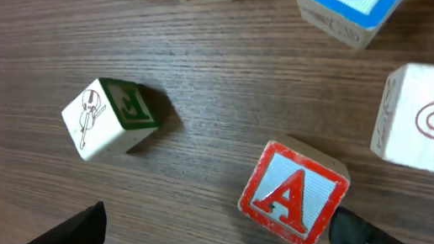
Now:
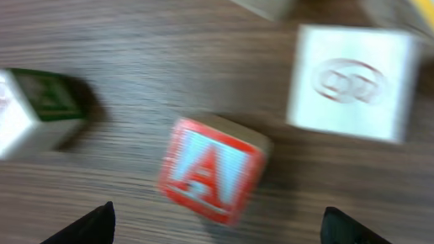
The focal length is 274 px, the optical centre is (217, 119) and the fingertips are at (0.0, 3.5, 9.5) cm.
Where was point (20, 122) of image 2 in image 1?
[109, 128]
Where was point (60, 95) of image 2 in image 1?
[141, 105]
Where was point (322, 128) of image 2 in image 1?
[420, 167]
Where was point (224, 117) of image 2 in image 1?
[302, 140]
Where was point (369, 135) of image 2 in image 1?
out of view
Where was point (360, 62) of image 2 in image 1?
out of view
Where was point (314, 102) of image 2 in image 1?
[414, 140]
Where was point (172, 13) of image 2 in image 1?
[255, 35]
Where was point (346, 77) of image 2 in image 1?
out of view
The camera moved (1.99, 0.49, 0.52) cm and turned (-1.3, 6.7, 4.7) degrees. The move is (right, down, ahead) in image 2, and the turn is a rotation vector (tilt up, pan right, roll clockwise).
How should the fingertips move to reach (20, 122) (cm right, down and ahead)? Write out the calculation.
In image 1: (109, 128)
Lens distortion: small
Without the rotation = (109, 128) rotated by (1.3, -6.7, -4.7) degrees = (71, 133)
Disparity in x = 71 - 20 = 51 px
Pixels from centre = 71 - 217 = -146 px
Depth = (focal length * move right - pixels from centre * move ahead) / disparity = (274 * 1.99 - (-146) * 0.52) / 51 = (545.26 - (-75.92)) / 51 = 621.18 / 51 = 12.2 cm
Right of the camera = (x - centre x) * depth / focal length = (20 - 217) * 12.2 / 274 = -8.8 cm
Down from the camera = (y - centre y) * depth / focal length = (122 - 119) * 12.2 / 274 = 0.1 cm
Offset = (right, down, depth) - fingertips = (-8.8, 0.1, 12.2) - (0.0, 3.5, 9.5) = (-8.8, -3.4, 2.7) cm
Is that point where the fingertips would close? no
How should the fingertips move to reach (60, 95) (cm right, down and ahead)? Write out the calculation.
In image 1: (141, 105)
Lens distortion: small
Without the rotation = (141, 105) rotated by (1.3, -6.7, -4.7) degrees = (104, 106)
Disparity in x = 104 - 60 = 44 px
Pixels from centre = 104 - 217 = -113 px
Depth = (focal length * move right - pixels from centre * move ahead) / disparity = (274 * 1.99 - (-113) * 0.52) / 44 = (545.26 - (-58.76)) / 44 = 604.02 / 44 = 13.7 cm
Right of the camera = (x - centre x) * depth / focal length = (60 - 217) * 13.7 / 274 = -7.9 cm
Down from the camera = (y - centre y) * depth / focal length = (95 - 119) * 13.7 / 274 = -1.2 cm
Offset = (right, down, depth) - fingertips = (-7.9, -1.2, 13.7) - (0.0, 3.5, 9.5) = (-7.9, -4.7, 4.2) cm
Is that point where the fingertips would close? no
